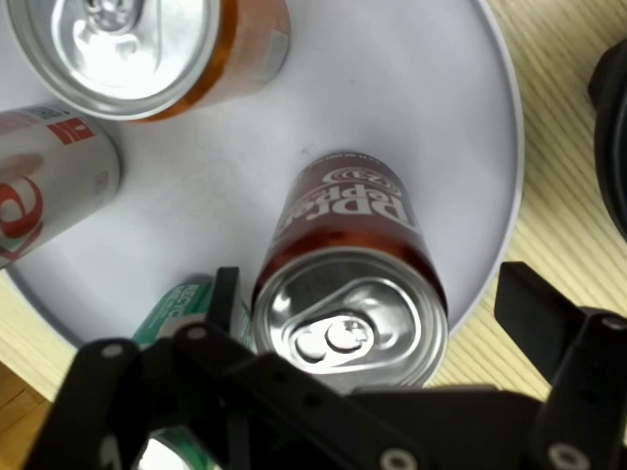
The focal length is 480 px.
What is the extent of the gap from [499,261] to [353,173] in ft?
0.270

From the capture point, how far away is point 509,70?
0.187 m

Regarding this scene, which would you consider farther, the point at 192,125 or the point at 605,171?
the point at 192,125

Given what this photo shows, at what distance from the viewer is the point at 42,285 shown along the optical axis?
0.840 feet

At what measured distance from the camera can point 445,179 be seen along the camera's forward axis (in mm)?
217

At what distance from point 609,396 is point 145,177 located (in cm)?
20.7

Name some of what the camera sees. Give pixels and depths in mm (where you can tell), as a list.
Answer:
- orange can [229, 59]: 119 mm
- dark red can [350, 281]: 135 mm
- green can [177, 313]
- smooth plate [432, 85]: 203 mm

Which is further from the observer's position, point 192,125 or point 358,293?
point 192,125

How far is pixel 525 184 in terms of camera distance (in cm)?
22.1

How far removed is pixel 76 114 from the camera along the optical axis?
0.693 feet

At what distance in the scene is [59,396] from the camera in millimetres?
88

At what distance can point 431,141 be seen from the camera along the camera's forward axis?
21.3cm

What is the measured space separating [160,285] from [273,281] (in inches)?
5.50

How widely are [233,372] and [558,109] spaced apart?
0.183 metres

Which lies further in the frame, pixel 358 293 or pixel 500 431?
pixel 358 293

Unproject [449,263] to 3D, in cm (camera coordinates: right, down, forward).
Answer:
(6.4, 1.3, 23.0)

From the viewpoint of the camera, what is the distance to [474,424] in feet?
0.286

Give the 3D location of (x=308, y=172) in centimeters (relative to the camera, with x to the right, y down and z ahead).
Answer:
(-0.2, -2.7, 20.4)
